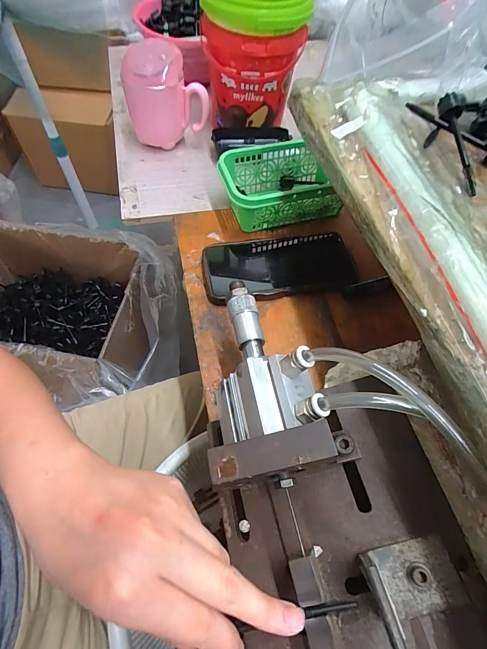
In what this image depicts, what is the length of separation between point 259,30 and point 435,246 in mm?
365

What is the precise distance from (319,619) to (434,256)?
8.25 inches

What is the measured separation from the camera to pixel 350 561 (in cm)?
19.4

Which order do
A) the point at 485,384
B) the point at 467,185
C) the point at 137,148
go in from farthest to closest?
the point at 137,148, the point at 467,185, the point at 485,384

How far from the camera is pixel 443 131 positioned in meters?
0.263

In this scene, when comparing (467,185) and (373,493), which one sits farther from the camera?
(467,185)

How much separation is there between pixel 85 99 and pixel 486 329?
164.1 centimetres

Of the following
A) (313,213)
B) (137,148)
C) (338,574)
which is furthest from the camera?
(137,148)

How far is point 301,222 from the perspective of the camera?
1.371 ft

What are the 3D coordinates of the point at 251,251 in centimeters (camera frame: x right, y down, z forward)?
(1.0, -9.2, 42.5)

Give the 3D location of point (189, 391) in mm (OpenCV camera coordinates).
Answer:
(-82, 101, 471)

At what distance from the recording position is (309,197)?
375 mm

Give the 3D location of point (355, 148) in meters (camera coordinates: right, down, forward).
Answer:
(0.086, -0.134, 0.260)

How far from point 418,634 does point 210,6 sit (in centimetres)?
60.0

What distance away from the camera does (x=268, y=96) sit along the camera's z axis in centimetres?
45.7

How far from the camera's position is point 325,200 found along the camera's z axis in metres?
0.394

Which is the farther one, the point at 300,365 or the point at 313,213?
the point at 313,213

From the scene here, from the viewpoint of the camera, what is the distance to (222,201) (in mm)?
436

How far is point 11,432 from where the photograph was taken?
19.8 centimetres

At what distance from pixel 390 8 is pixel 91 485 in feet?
2.099

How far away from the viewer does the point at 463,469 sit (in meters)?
0.217

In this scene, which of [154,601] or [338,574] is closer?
[154,601]

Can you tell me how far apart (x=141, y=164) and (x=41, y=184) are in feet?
4.506
